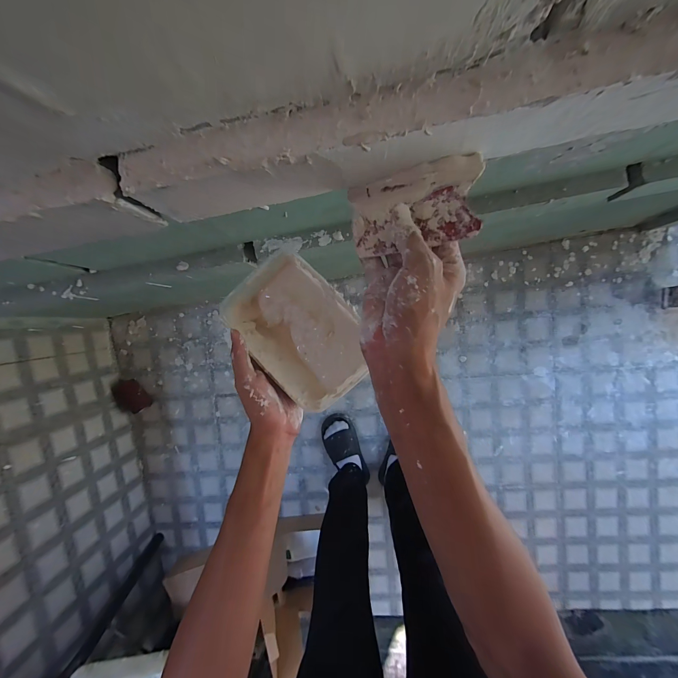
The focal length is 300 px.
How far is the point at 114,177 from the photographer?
0.248 meters

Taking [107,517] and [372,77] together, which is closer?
[372,77]

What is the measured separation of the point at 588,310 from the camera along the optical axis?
98.1cm

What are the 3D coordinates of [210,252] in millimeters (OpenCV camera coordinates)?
(-225, -151, 525)

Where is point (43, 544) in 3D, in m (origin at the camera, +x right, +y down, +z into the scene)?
(-0.755, 0.526, 0.771)

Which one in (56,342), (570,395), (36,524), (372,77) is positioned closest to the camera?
(372,77)

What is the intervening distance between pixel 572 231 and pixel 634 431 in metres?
0.692

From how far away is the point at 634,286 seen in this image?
958 millimetres

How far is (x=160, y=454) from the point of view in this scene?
1.126 meters

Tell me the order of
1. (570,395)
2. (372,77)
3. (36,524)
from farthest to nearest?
1. (570,395)
2. (36,524)
3. (372,77)

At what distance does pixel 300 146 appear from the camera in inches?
9.07

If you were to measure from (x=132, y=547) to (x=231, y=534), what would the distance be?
1085mm

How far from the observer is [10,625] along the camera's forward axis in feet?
2.236

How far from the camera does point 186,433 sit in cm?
112.0

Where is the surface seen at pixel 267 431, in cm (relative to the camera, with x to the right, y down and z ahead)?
(-7.5, 9.8, 32.0)

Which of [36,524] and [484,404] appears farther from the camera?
[484,404]

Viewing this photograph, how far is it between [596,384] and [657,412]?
0.693 ft

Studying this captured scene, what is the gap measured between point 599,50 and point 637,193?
15.68 inches

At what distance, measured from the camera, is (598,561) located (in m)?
1.042

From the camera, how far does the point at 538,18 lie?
0.184 m

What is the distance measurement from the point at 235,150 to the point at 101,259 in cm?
42.1

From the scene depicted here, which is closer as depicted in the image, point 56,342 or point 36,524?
point 36,524

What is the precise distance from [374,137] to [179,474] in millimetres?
1266
